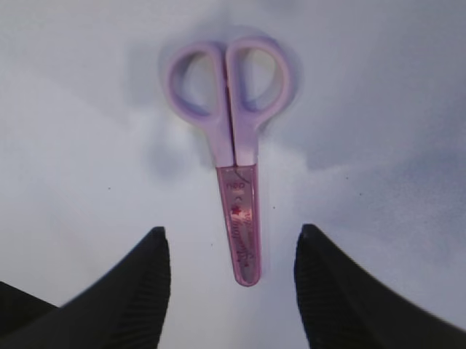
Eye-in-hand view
**Question:** Current distance from fingertips to the pink scissors seen at [231, 153], in millimeters? Roughly is fine. Number only.
**Answer:** 48

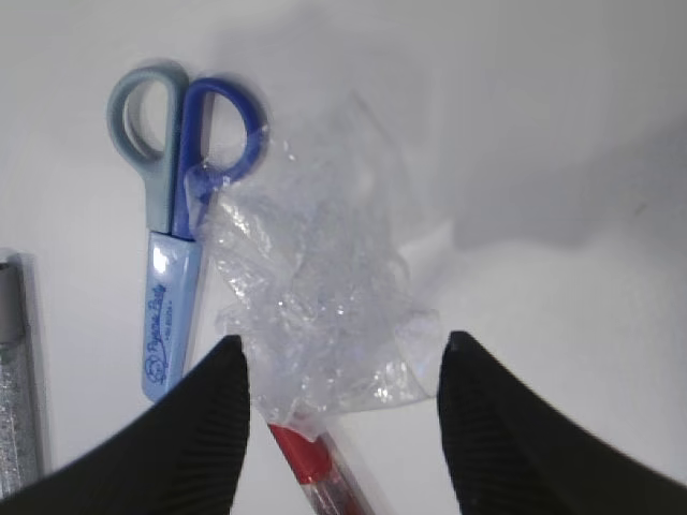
**Question:** Current distance from fingertips to the blue scissors seen at [177, 247], in millimeters? Roughly is fine. Number only.
**Answer:** 88

